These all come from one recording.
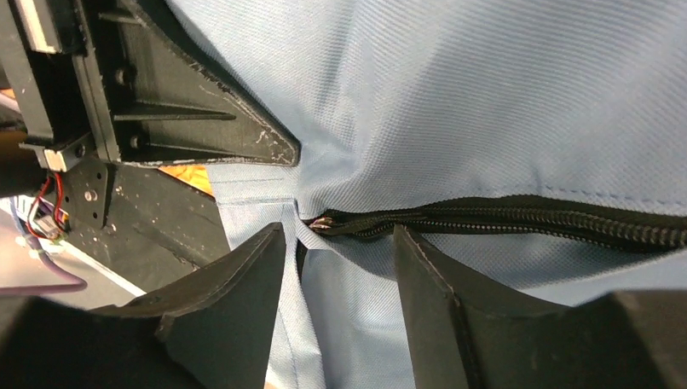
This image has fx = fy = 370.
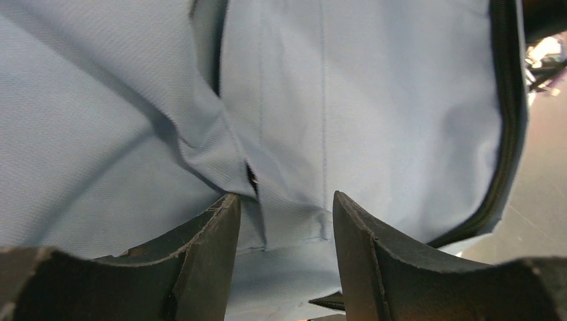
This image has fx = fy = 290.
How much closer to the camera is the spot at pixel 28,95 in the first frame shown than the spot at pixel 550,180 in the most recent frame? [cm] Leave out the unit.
23.8
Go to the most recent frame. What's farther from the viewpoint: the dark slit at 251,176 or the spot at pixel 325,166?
spot at pixel 325,166
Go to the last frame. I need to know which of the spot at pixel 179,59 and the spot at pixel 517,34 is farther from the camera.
spot at pixel 517,34
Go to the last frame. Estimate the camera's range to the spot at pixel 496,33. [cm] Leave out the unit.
25.6
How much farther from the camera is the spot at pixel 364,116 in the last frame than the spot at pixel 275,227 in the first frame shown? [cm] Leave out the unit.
4.8
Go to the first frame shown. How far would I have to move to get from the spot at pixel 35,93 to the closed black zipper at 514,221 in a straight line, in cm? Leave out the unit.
18.9
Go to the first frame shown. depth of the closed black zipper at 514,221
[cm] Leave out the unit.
14.8
